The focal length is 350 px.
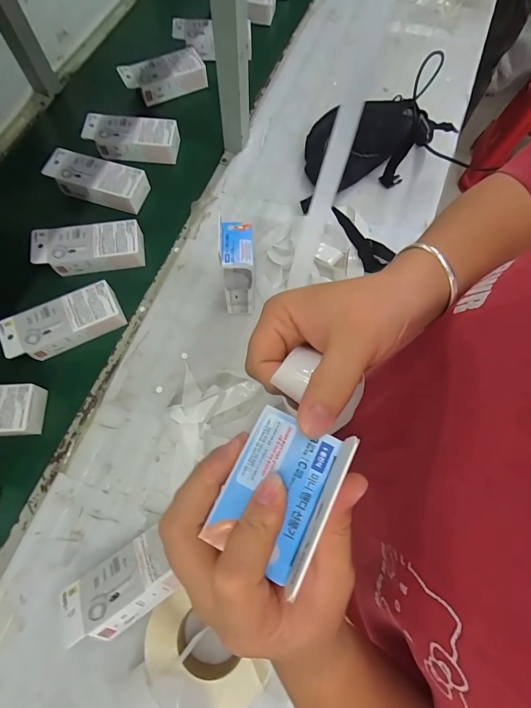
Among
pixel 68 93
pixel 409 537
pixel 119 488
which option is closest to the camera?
pixel 409 537

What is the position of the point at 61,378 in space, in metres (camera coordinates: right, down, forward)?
(-0.333, 0.040, 0.570)

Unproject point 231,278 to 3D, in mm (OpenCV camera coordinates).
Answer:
(-47, -105, 486)

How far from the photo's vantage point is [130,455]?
51.7 cm

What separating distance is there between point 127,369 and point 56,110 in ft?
2.274

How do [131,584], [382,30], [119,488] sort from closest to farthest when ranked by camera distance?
[131,584] → [119,488] → [382,30]

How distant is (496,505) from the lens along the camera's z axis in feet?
0.538

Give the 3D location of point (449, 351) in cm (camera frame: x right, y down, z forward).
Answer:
(11.4, -0.1, 21.7)

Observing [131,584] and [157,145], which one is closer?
[131,584]

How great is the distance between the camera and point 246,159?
68.6cm

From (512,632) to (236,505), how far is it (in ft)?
0.397

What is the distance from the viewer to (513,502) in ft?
0.520

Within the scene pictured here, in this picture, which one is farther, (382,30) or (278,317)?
(382,30)

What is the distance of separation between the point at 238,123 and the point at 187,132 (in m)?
0.147

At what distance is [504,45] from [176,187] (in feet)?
4.488

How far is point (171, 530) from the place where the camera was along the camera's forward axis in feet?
0.504

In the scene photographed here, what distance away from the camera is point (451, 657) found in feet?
0.525

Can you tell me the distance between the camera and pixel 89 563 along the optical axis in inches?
18.56

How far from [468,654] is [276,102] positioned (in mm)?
876

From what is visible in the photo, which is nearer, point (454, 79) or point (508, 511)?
point (508, 511)

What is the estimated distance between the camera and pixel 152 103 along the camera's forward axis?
76.6 cm

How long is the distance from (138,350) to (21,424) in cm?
19.0

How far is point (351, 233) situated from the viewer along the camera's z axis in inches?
24.97
